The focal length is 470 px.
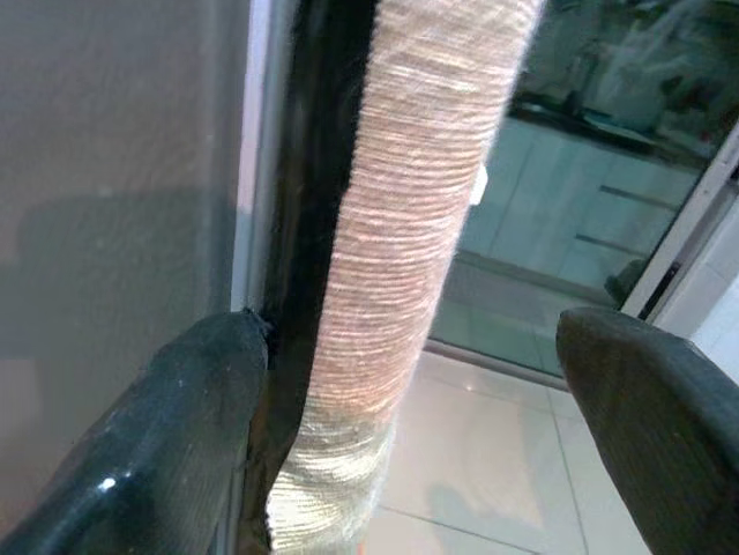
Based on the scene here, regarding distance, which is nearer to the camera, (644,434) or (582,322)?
(644,434)

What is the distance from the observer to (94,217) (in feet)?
0.325

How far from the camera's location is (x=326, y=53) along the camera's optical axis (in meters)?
0.071

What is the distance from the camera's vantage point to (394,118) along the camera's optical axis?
0.074m

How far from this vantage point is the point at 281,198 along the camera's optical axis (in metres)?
0.085

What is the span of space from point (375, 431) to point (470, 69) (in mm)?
89

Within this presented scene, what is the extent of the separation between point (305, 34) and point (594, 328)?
0.238 feet

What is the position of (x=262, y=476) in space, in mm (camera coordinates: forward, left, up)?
(117, 27, -50)

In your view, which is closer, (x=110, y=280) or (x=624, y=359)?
(x=624, y=359)

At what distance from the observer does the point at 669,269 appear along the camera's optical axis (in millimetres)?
1248

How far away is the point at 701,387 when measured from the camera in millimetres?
64

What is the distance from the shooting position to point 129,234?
101mm

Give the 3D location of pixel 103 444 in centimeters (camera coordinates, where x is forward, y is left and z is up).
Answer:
(5.6, 3.2, -2.0)

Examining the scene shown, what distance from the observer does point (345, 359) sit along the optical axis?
0.322ft

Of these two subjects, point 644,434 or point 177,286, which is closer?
point 644,434

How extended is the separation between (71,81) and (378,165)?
0.058 m

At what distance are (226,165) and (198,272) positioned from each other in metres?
0.025

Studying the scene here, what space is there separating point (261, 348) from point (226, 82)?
0.052 metres

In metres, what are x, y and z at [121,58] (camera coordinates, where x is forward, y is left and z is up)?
(0.081, 0.043, 0.038)

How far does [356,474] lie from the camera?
128mm
